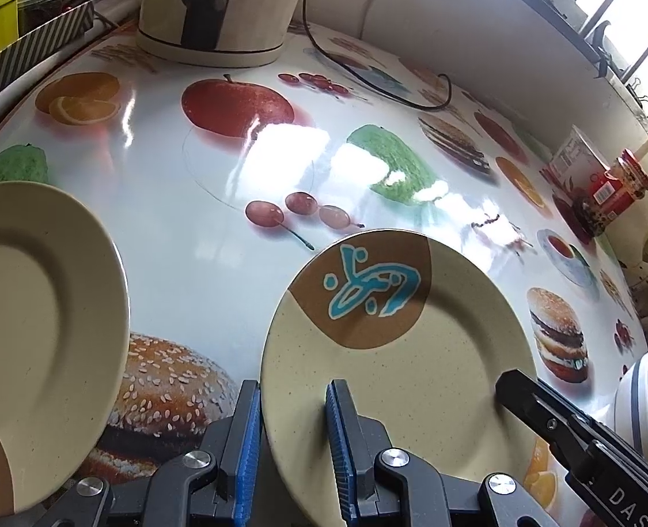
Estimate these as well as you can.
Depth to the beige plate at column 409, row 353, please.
15.3 centimetres

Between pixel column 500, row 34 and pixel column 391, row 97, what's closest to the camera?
pixel column 391, row 97

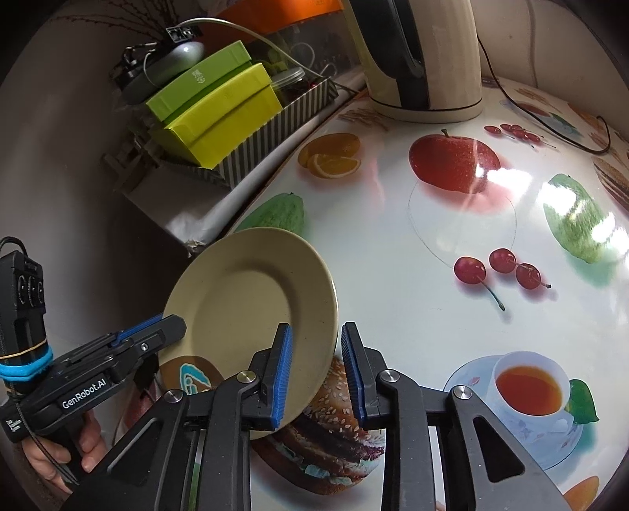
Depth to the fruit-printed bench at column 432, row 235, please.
14.1 centimetres

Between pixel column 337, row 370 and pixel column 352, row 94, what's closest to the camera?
pixel column 337, row 370

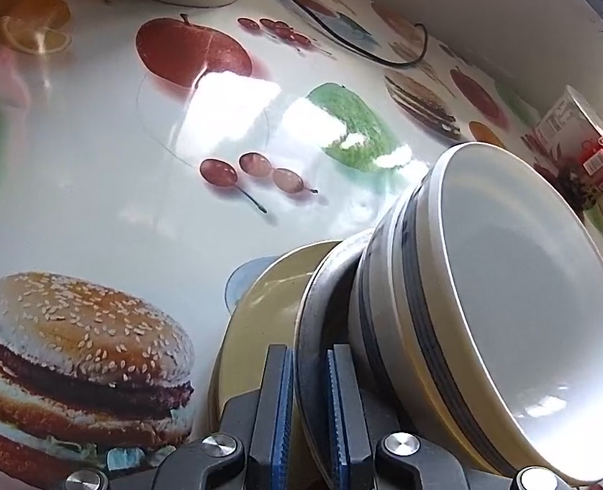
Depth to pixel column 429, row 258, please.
9.4 centimetres

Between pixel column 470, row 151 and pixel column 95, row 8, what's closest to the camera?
pixel column 470, row 151

